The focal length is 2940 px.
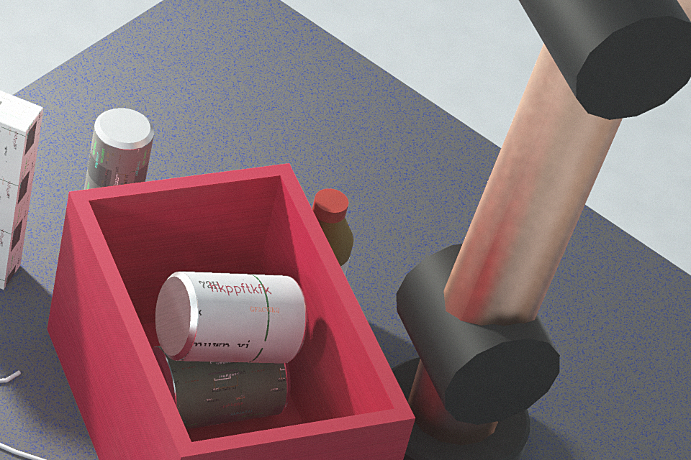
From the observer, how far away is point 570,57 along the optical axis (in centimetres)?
222.1

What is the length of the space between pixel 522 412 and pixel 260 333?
272 millimetres

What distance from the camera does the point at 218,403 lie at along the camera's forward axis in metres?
2.496

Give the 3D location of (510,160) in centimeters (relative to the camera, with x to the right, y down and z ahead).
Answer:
(13.1, -5.5, 234.1)

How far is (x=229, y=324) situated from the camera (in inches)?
95.56

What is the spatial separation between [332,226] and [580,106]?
1.187 feet

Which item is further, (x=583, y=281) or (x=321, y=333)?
(x=583, y=281)

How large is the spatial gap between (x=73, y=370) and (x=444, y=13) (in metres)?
1.943

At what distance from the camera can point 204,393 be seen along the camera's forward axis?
2488 mm

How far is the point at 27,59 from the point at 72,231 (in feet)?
5.566

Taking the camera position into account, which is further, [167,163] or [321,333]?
[167,163]

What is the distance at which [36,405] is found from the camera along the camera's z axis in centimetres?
252.7

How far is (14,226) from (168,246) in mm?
138

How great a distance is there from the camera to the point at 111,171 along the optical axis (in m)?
2.604

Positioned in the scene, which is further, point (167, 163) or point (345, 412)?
point (167, 163)

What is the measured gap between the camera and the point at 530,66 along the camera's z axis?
433.5 cm

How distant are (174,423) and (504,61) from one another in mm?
2092

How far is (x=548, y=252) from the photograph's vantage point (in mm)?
2385

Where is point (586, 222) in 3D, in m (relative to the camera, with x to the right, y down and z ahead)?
(0.231, -0.007, 2.818)

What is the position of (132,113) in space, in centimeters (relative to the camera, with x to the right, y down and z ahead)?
(-19.0, -10.4, 261.3)

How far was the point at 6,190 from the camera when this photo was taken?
2537 mm
